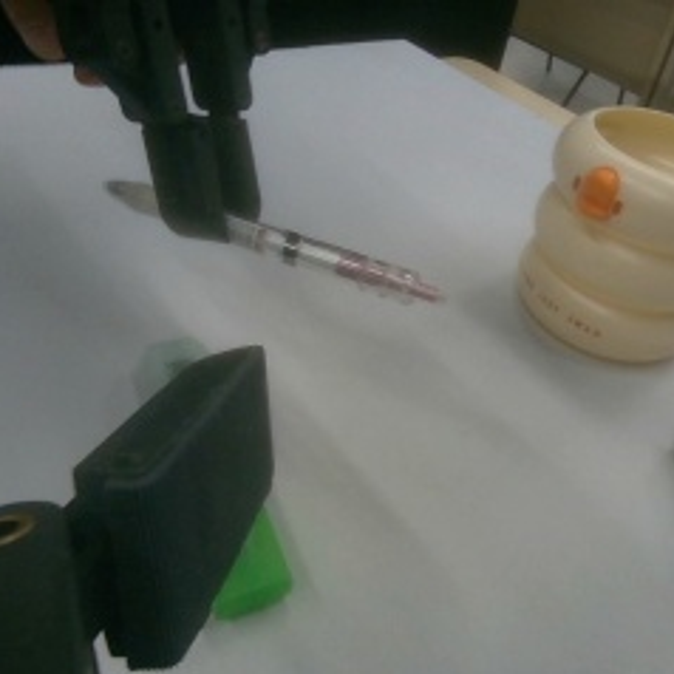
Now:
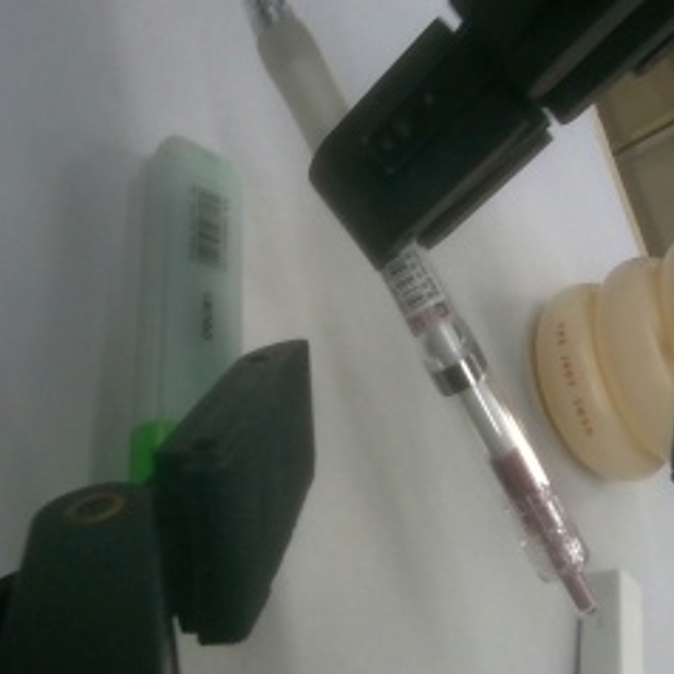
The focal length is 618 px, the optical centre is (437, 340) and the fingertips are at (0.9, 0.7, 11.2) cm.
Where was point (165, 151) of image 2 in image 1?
[146, 357]
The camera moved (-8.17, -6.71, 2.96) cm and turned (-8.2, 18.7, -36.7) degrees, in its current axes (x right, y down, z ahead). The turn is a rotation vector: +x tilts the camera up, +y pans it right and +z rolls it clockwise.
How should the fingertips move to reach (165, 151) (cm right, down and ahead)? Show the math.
Same point in image 1: (146, 357)
Lens distortion: small
Corrected for the turn = (146, 357) rotated by (8.2, -18.7, 36.7) degrees = (-59, -36)
Disparity in x = -59 − 165 = -224 px
Pixels from centre = -59 − 437 = -496 px
Depth = (focal length × move right − pixels from centre × move ahead) ÷ disparity = (618 × (-8.17) − (-496) × 2.96) ÷ (-224) = (-5049.06 − (-1468.16)) ÷ (-224) = -3580.9 ÷ (-224) = 16.0 cm
Right of the camera = (x − centre x) × depth ÷ focal length = (165 − 437) × 16.0 ÷ 618 = -7.0 cm
Down from the camera = (y − centre y) × depth ÷ focal length = (151 − 340) × 16.0 ÷ 618 = -4.9 cm
From the fingertips = (right, down, depth) − fingertips = (-7.0, -4.9, 16.0) − (0.9, 0.7, 11.2) = (-7.9, -5.6, 4.8) cm
Between the fingers? no
